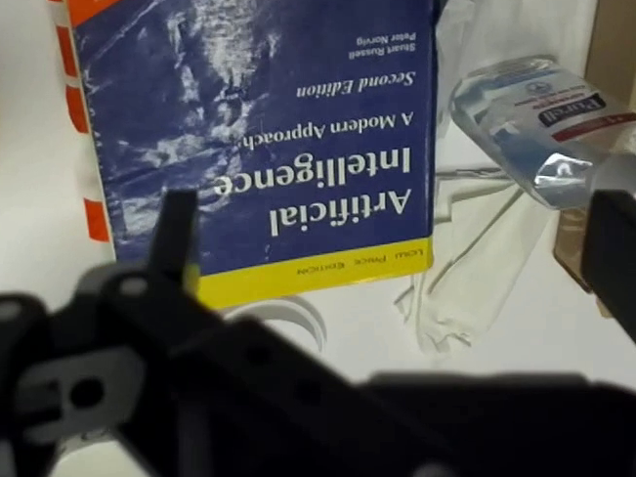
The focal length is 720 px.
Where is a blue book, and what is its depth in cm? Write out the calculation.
Position in the image: (255, 13)
Endpoints: (84, 95), (433, 100)
Apparent span = sqrt((433 - 84)^2 + (100 - 95)^2) = 349 px
Physical span: about 18.2 cm
Distance from the camera = focal length * physical span / apparent span = 720 * 18.2 / 349 = 37.5 cm
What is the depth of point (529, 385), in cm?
9.6
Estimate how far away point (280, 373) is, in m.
0.088
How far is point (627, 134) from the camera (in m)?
0.342
